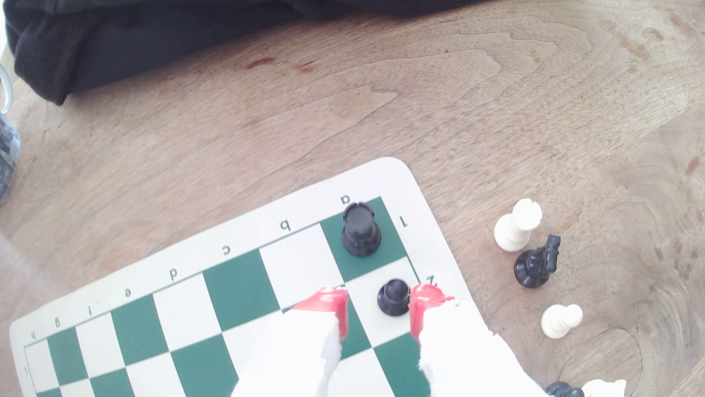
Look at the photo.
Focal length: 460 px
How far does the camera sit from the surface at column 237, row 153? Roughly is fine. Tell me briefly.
Roughly 27 centimeters from the viewpoint.
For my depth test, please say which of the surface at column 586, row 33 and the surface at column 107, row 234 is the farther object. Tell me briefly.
The surface at column 586, row 33 sits farther back.
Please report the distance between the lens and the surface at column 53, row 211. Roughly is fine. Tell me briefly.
It's 26 centimeters away.
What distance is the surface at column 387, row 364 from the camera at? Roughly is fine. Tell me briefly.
Its depth is about 22 centimeters.
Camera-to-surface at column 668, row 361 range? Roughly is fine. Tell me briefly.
Its depth is about 22 centimeters.
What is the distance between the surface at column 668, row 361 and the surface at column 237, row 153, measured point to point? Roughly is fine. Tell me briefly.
Close to 32 centimeters.
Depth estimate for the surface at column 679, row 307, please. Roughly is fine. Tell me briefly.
It's roughly 23 centimeters from the lens.
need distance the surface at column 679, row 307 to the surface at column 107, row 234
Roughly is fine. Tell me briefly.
Around 39 centimeters, point to point.
